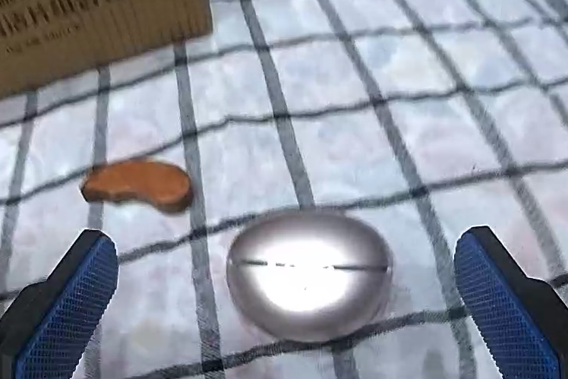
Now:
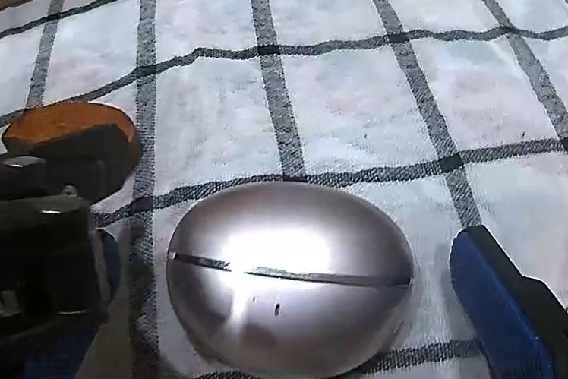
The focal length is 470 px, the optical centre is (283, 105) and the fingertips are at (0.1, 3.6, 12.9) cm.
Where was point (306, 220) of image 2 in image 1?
[320, 234]
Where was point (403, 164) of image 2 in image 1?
[384, 195]
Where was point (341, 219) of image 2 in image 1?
[344, 233]
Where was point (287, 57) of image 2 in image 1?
[296, 121]
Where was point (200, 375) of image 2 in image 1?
[250, 348]
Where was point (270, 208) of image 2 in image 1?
[296, 227]
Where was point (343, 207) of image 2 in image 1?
[343, 224]
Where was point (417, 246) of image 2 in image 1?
[395, 248]
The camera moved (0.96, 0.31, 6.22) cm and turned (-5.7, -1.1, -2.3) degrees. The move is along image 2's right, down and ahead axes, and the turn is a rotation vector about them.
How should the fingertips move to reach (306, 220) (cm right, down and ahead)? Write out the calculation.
Match in image 1: (320, 234)
Lens distortion: too large to triangulate
Estimated depth ≈ 11.2 cm
Right of the camera = (x − centre x) × depth ÷ focal length = (306 − 283) × 11.2 ÷ 470 = 0.5 cm
Down from the camera = (y − centre y) × depth ÷ focal length = (220 − 105) × 11.2 ÷ 470 = 2.7 cm
Offset = (right, down, depth) − fingertips = (0.5, 2.7, 11.2) − (0.1, 3.6, 12.9) = (0.4, -0.9, -1.7) cm
Between the fingers? maybe
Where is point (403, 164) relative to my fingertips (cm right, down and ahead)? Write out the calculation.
Match in image 1: (384, 195)
Lens distortion: small
Corrected for the turn = (384, 195) rotated by (5.7, 1.1, 2.3) degrees = (389, 152)
Shift in x = 389 − 403 = -14 px
Pixels from centre = 389 − 283 = 106 px
Depth = (focal length × move right − pixels from centre × move ahead) ÷ shift = (470 × 0.96 − 106 × 6.22) ÷ (-14) = (451.2 − 659.32) ÷ (-14) = -208.12 ÷ (-14) = 14.9 cm
Right of the camera = (x − centre x) × depth ÷ focal length = (403 − 283) × 14.9 ÷ 470 = 3.8 cm
Down from the camera = (y − centre y) × depth ÷ focal length = (164 − 105) × 14.9 ÷ 470 = 1.9 cm
Offset = (right, down, depth) − fingertips = (3.8, 1.9, 14.9) − (0.1, 3.6, 12.9) = (3.7, -1.7, 2.0) cm
Between the fingers? no
